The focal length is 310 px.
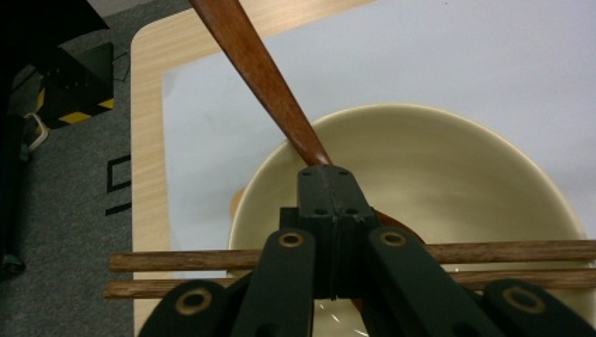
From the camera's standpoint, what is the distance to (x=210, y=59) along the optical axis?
251 mm

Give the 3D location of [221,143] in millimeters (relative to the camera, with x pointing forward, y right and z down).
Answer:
(218, -54, -18)

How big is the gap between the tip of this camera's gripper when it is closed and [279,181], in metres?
0.027

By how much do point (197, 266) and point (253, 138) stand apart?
13.8 centimetres

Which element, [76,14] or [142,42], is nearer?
[142,42]

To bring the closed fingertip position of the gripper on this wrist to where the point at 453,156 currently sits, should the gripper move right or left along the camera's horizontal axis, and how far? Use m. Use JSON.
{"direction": "right", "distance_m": 0.057}

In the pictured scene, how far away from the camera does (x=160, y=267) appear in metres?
0.086

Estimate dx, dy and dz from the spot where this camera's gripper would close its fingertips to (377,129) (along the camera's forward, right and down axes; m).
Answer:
(0.021, 0.026, -0.025)

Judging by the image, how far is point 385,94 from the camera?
0.208 m

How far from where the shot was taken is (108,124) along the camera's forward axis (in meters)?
1.125

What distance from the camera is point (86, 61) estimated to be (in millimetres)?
1251

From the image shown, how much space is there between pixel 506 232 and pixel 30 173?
1.441m

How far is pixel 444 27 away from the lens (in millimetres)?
219

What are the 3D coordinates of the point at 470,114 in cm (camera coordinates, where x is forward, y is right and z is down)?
(19.1, 10.9, -3.5)

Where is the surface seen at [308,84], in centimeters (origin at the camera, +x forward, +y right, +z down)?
(22.3, 0.8, -6.2)

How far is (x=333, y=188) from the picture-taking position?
9.2 cm

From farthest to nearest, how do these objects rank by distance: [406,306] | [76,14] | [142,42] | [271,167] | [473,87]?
[76,14] > [142,42] > [473,87] > [271,167] > [406,306]

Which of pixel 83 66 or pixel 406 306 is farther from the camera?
pixel 83 66

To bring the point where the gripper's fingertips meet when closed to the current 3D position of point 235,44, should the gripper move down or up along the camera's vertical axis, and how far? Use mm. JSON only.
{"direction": "up", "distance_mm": 56}

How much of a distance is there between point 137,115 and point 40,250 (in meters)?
1.024

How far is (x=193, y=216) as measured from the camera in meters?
0.201

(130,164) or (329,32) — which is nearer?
(329,32)

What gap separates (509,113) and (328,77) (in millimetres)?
119

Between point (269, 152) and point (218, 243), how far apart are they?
0.068 m

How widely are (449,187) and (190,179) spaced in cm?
16.1

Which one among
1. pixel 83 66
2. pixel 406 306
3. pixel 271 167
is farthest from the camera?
pixel 83 66

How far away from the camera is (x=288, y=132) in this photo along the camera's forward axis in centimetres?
12.4
